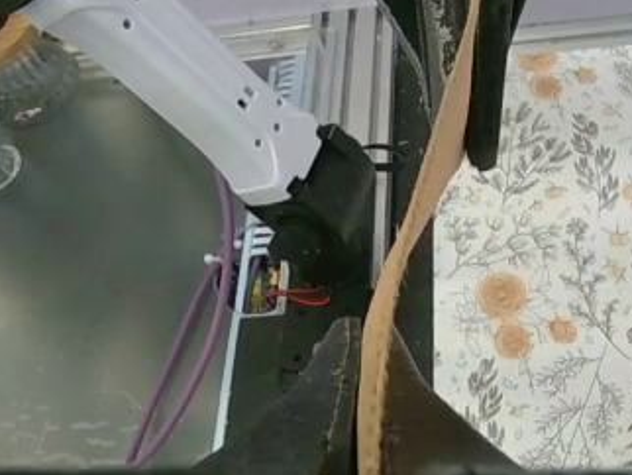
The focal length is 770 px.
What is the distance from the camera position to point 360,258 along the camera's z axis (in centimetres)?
61.5

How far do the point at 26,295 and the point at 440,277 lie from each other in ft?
1.263

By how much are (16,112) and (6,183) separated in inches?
3.09

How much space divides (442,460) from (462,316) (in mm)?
542

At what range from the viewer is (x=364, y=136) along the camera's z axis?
72.8cm

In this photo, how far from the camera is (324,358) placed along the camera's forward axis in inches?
4.70

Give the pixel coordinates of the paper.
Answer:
(422, 205)

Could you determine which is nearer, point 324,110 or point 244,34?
point 324,110

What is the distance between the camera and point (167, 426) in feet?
2.039

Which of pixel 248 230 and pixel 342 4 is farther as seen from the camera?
pixel 342 4

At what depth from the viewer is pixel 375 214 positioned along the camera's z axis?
668 mm

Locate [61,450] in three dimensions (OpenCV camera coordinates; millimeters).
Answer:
(-205, 173, 636)

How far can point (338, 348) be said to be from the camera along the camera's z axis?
0.406ft

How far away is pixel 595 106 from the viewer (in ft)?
2.237

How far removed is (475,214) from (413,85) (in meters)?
0.171

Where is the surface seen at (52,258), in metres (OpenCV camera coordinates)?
(-0.249, 0.020, 0.747)

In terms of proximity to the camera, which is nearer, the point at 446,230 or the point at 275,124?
the point at 275,124

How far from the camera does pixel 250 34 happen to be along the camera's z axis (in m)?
0.843
